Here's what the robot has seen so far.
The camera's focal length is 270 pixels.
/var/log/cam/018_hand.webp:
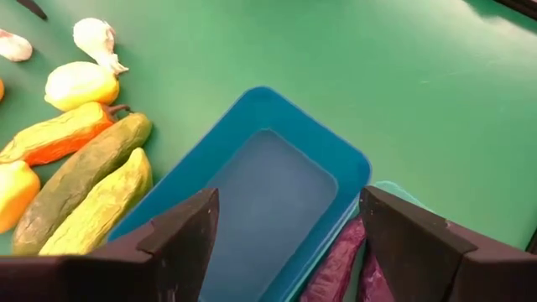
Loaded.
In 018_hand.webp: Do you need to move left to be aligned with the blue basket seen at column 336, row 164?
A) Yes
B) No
B

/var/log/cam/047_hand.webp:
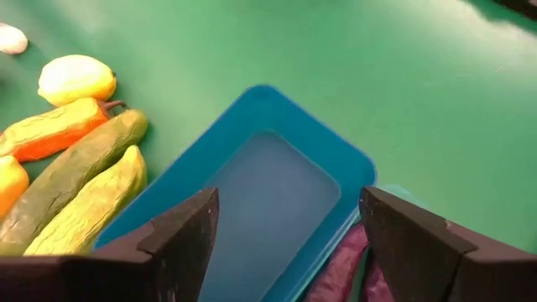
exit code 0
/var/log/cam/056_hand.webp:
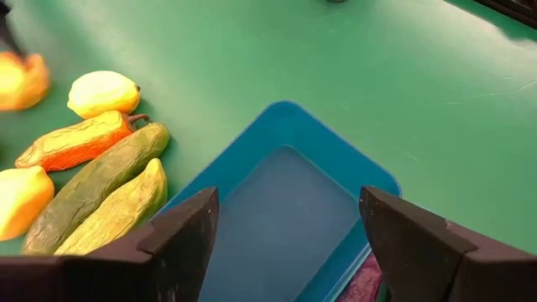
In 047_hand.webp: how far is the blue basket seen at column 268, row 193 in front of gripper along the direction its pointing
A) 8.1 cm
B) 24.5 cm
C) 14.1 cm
C

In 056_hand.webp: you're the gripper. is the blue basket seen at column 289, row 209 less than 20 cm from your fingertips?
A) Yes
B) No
A

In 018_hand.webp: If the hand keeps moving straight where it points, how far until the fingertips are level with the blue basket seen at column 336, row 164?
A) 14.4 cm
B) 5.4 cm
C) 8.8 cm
A

